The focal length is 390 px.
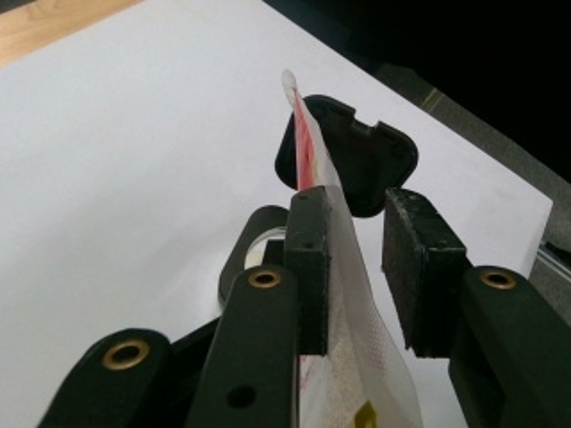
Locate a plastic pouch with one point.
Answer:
(345, 295)

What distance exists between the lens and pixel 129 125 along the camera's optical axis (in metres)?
0.355

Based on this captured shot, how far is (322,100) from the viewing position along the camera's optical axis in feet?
0.641

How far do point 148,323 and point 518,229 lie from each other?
1.185 ft

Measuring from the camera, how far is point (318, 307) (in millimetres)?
80

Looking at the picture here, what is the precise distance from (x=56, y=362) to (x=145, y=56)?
0.289 metres

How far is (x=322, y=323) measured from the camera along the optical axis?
0.081m

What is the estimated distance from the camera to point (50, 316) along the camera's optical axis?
0.271m

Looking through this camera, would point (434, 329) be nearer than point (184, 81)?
Yes

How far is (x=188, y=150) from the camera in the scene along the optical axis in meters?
0.356

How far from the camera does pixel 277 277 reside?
0.076m

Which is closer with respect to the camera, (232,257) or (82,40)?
(232,257)

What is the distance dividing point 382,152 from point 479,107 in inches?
41.99

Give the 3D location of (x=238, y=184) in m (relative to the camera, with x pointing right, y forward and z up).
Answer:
(-0.041, 0.350, 0.026)

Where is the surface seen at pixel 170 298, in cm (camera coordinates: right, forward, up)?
(-8.4, 29.2, -6.2)

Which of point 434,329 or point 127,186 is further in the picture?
point 127,186

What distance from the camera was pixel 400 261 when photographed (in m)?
0.091

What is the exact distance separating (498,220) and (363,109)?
0.187 m
